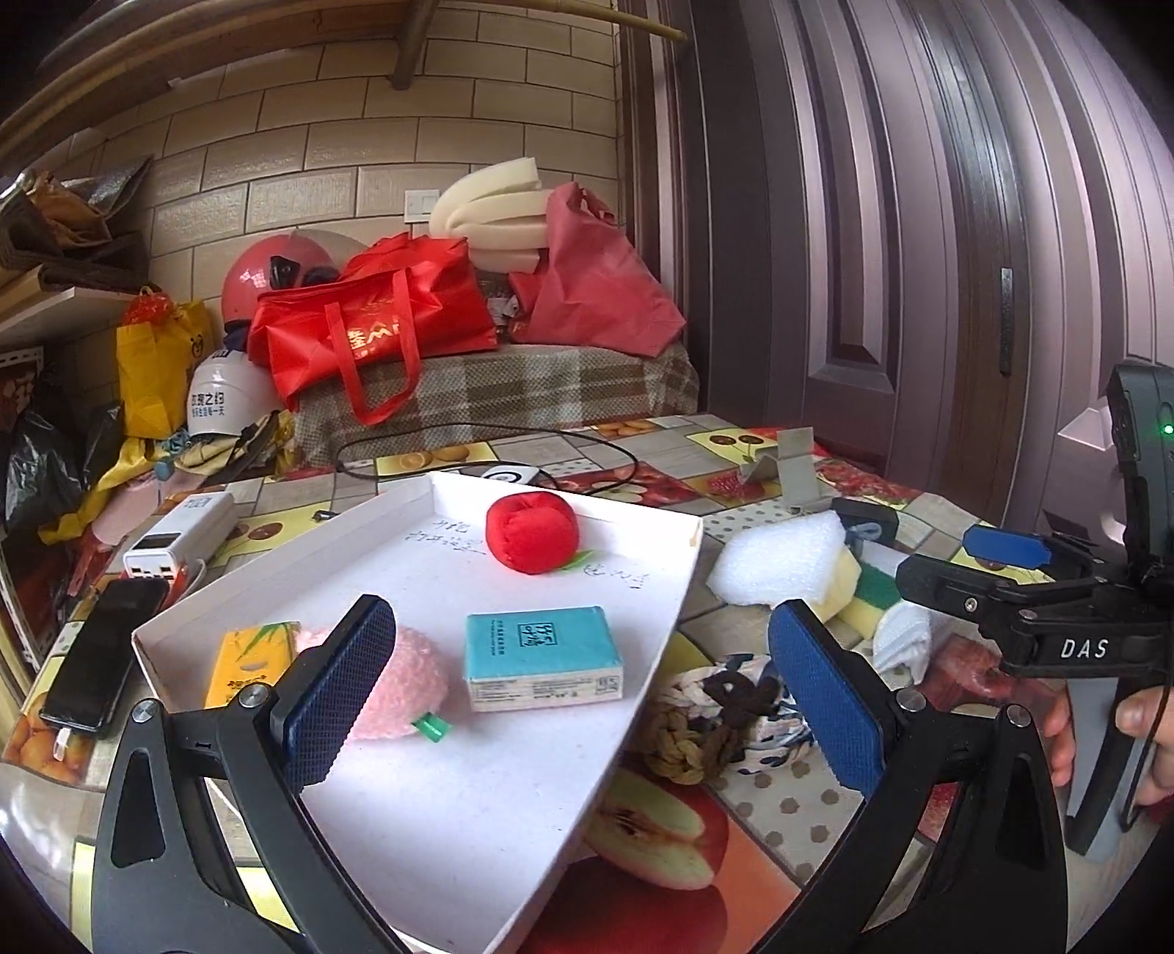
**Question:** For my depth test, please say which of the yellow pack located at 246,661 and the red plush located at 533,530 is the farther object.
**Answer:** The red plush

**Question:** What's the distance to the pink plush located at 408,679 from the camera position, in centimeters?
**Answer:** 17cm

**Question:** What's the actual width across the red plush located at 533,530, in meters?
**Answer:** 0.06m

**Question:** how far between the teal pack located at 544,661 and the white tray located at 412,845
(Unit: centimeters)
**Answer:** 10cm

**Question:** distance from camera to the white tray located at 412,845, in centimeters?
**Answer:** 12cm

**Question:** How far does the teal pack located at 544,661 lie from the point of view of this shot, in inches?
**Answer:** 8in

